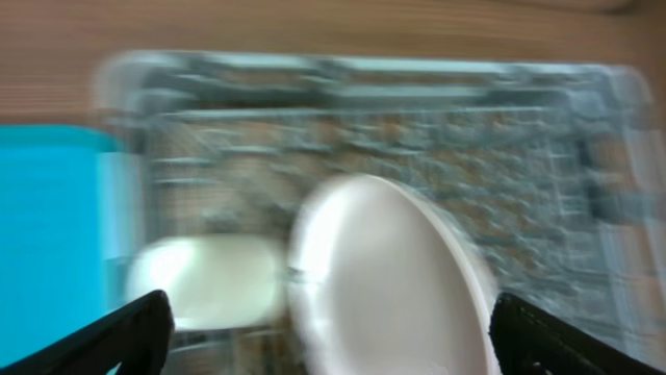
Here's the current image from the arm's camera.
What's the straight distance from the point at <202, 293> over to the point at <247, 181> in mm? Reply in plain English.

Roughly 135 mm.

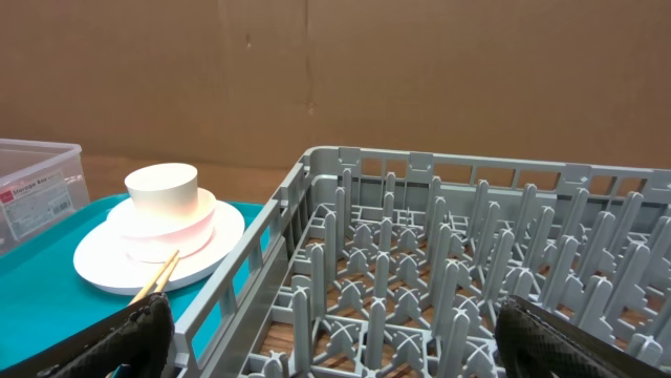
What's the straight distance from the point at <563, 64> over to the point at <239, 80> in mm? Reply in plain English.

Roughly 512 mm.

